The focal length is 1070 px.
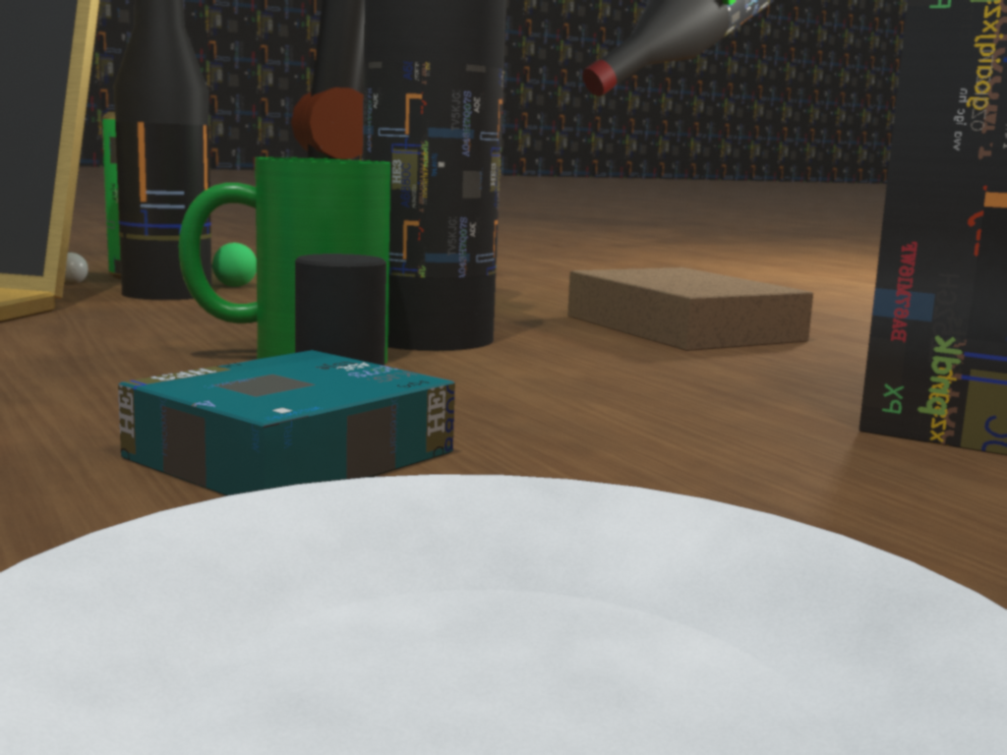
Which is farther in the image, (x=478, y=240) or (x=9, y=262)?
(x=9, y=262)

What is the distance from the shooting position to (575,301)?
704 mm

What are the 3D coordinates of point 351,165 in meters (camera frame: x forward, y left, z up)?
(0.498, 0.071, 0.098)

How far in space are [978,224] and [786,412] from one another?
0.113 meters

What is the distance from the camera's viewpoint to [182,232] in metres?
0.517

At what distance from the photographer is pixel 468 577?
0.268 m

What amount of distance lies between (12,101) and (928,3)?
53.7 centimetres

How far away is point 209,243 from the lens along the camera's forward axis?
28.99 inches

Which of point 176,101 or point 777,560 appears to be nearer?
point 777,560

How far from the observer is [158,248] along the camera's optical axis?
0.707 m

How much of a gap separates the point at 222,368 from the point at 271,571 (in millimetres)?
153

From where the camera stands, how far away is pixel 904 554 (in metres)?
0.310

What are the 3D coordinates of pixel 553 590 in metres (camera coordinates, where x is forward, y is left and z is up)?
(0.265, -0.012, -0.052)

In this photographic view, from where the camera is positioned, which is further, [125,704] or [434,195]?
[434,195]

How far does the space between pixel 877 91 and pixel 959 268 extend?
4435 mm

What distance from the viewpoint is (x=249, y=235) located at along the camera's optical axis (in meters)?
1.188

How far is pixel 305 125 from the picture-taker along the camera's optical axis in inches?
36.55
